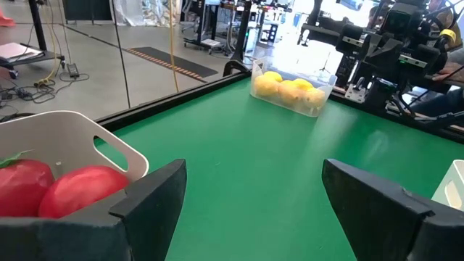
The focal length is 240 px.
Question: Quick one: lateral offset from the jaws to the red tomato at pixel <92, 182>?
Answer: It comes to 122 mm left.

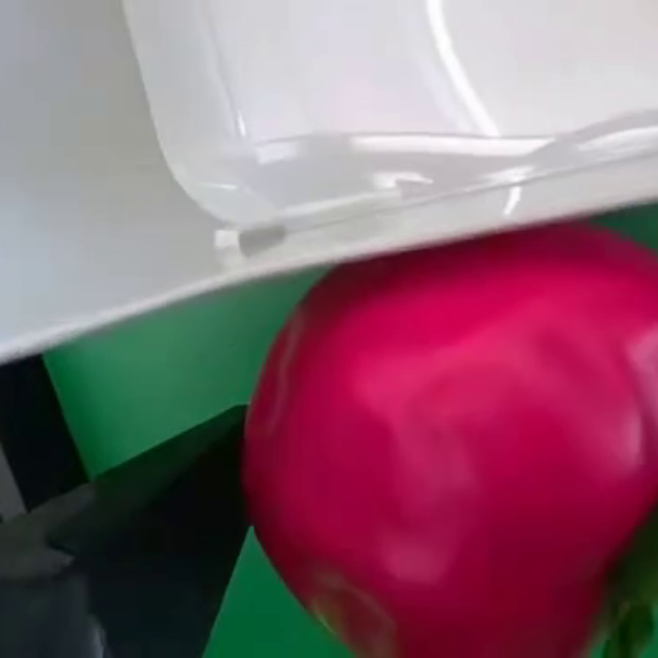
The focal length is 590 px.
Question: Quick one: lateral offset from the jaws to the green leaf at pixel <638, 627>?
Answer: It comes to 23 mm right.

